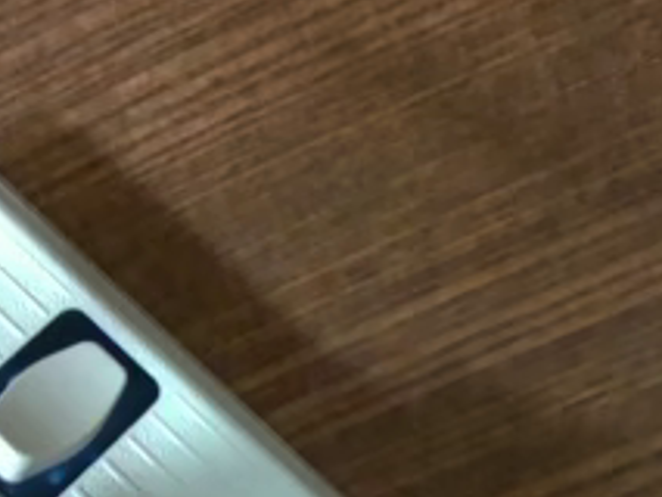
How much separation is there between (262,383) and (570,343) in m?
0.04

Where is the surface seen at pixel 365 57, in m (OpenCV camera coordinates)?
(0.005, -0.026, 0.142)

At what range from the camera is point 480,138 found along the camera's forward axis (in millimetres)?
137

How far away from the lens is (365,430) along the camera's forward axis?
0.13 meters

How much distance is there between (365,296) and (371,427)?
0.057 feet

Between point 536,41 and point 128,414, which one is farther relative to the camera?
point 536,41

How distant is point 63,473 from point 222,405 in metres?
0.02

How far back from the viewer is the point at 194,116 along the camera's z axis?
145mm

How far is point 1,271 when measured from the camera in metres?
0.12

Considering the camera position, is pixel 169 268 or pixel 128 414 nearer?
pixel 128 414

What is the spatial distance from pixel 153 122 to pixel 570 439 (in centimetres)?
7.2

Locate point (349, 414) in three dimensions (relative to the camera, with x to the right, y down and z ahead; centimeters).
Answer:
(0.3, 2.2, 13.3)

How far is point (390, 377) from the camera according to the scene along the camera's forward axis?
133 millimetres

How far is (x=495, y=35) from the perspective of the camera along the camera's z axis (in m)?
0.14

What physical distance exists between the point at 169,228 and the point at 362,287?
28mm

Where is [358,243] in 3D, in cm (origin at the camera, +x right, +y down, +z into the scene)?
(0.4, 0.0, 13.7)

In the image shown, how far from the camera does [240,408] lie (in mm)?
123

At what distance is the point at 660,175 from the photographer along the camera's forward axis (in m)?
0.13

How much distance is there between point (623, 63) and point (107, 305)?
74mm

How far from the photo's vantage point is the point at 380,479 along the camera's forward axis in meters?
0.13
